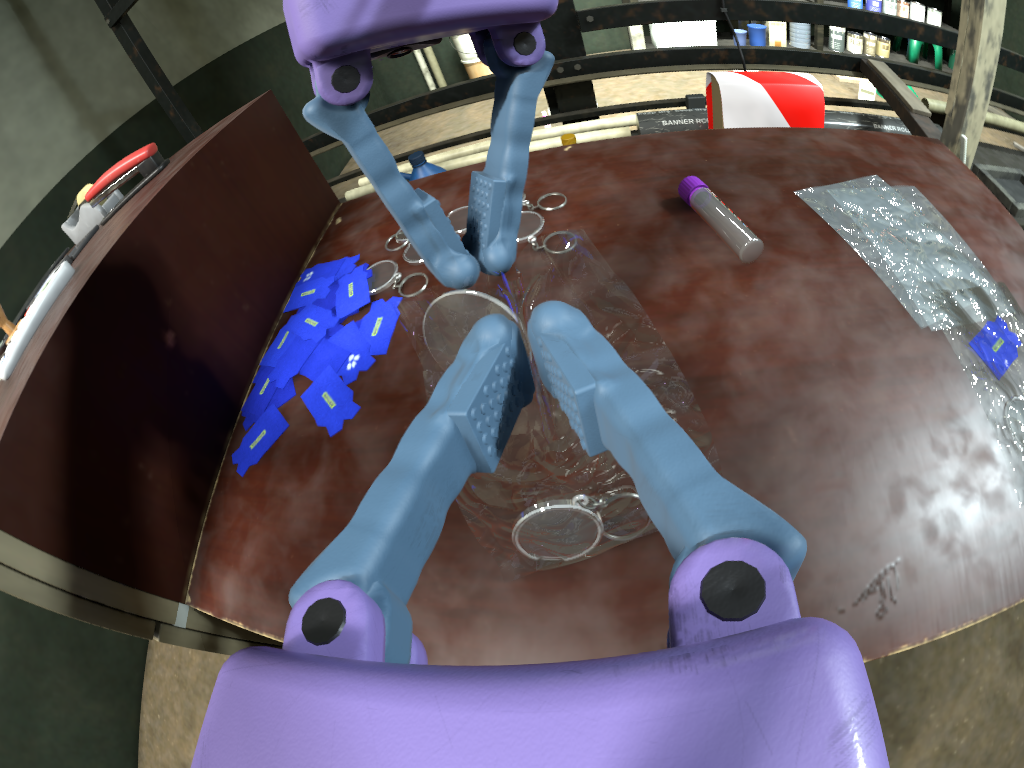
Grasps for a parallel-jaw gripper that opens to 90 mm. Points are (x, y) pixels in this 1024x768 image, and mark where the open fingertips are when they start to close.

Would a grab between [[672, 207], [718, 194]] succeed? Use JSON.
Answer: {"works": true}

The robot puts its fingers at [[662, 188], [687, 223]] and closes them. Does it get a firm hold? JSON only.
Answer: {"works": false, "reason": "slips"}

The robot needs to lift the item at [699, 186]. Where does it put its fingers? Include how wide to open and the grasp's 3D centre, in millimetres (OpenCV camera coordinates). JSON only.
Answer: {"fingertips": [[668, 199], [721, 202]], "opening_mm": 51, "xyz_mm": [170, -170, 360]}

